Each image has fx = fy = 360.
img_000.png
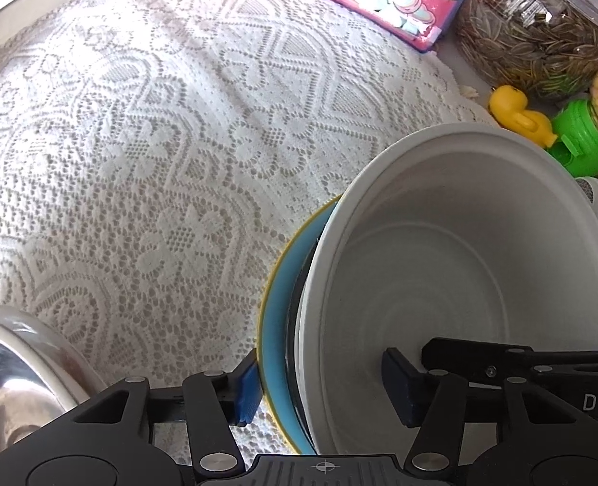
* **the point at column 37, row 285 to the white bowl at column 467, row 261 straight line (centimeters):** 25.7
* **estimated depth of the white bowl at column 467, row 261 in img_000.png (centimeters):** 15.0
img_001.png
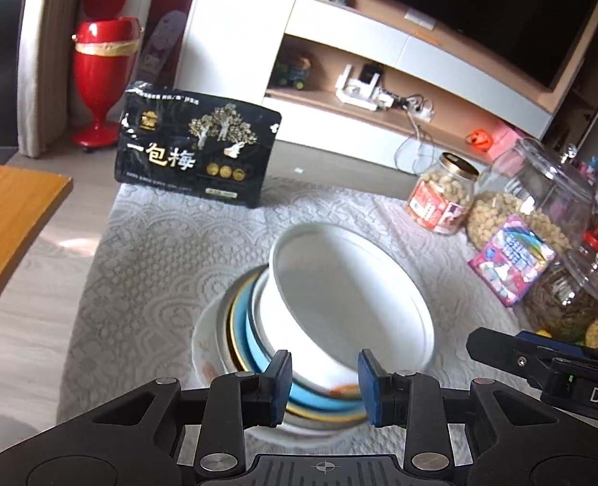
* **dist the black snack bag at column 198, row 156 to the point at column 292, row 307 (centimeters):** 35.5
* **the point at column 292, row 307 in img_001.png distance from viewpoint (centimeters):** 23.6
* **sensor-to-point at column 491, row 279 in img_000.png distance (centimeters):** 15.0
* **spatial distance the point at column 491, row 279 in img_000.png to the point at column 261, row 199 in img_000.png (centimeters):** 14.4
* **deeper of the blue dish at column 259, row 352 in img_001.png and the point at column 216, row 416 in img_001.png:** blue dish at column 259, row 352 in img_001.png
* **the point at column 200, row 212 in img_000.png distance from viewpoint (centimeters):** 22.1
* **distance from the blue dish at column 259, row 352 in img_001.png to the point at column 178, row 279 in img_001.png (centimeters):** 21.2
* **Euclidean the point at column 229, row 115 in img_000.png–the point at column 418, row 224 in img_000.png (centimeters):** 16.3
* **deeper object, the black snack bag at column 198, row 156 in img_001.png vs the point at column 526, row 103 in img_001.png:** point at column 526, row 103 in img_001.png
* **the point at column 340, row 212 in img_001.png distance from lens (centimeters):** 64.3
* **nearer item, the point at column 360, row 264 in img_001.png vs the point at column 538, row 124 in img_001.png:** point at column 360, row 264 in img_001.png
